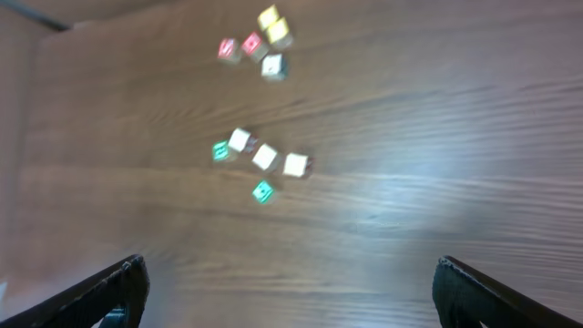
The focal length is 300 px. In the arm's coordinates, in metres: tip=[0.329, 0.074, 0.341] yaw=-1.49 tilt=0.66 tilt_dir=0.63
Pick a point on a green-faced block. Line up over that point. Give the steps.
Green-faced block: at (264, 189)
Spot straight below the gripper: (384, 216)
Error right in the picture ≈ -0.176 m
Error up in the picture ≈ 0.039 m
Picture right, in the arm's axes = (cos(yaw), sin(yaw)) = (cos(-1.49), sin(-1.49)) = (0.081, -0.997)
Picture up, in the arm's axes = (-sin(yaw), cos(yaw)) = (0.997, 0.081)
Move = error right · picture right + error up · picture up = -0.176 · (0.081, -0.997) + 0.039 · (0.997, 0.081) = (0.025, 0.179) m
Goal = tip + move = (0.329, 0.074) + (0.025, 0.179) = (0.354, 0.253) m
Length of the move = √(0.025² + 0.179²) = 0.181 m
Lined up to begin with (within 0.02 m)? 0.181 ≥ 0.02, so no
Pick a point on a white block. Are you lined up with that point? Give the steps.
White block: at (266, 155)
Spot straight below the gripper: (384, 216)
Error right in the picture ≈ -0.175 m
Error up in the picture ≈ 0.094 m
Picture right, in the arm's axes = (cos(yaw), sin(yaw)) = (cos(-1.49), sin(-1.49)) = (0.081, -0.997)
Picture up, in the arm's axes = (-sin(yaw), cos(yaw)) = (0.997, 0.081)
Move = error right · picture right + error up · picture up = -0.175 · (0.081, -0.997) + 0.094 · (0.997, 0.081) = (0.080, 0.182) m
Goal = tip + move = (0.329, 0.074) + (0.080, 0.182) = (0.409, 0.256) m
Length of the move = √(0.080² + 0.182²) = 0.199 m
Lined up (within 0.02 m)? 0.199 ≥ 0.02, so no
